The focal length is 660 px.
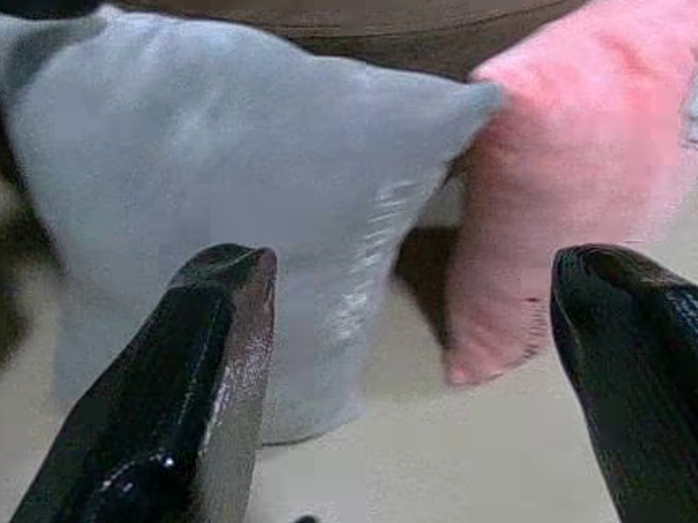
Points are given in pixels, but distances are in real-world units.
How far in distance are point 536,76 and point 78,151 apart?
0.847 feet

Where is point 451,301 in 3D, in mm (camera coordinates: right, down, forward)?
(90, 35, 581)

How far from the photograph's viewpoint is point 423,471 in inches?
23.54

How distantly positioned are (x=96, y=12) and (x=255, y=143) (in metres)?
0.10

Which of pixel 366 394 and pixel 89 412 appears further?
pixel 366 394

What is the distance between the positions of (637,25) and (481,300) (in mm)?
239

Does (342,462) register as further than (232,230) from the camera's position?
Yes

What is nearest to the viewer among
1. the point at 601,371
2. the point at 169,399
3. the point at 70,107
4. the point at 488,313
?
the point at 169,399

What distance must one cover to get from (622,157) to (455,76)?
0.407 feet

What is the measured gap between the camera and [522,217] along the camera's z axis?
451 millimetres

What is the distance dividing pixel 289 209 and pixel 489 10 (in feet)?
0.65

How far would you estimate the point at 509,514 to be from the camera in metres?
0.59

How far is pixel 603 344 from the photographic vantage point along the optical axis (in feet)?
0.28

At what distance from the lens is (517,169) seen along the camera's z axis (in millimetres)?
417

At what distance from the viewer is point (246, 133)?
0.32m

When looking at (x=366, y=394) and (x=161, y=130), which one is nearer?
(x=161, y=130)

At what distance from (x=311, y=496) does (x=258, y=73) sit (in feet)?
1.28

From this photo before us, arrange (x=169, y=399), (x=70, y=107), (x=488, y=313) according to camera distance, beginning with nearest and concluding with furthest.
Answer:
(x=169, y=399) < (x=70, y=107) < (x=488, y=313)

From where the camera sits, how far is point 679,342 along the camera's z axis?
0.222ft

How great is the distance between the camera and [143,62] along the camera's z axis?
31.0 centimetres

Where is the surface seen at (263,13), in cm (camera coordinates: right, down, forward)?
(-4.9, -14.1, 36.7)

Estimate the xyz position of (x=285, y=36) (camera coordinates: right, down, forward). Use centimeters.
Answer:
(-3.7, -13.2, 37.7)

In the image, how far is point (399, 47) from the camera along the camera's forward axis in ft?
1.34
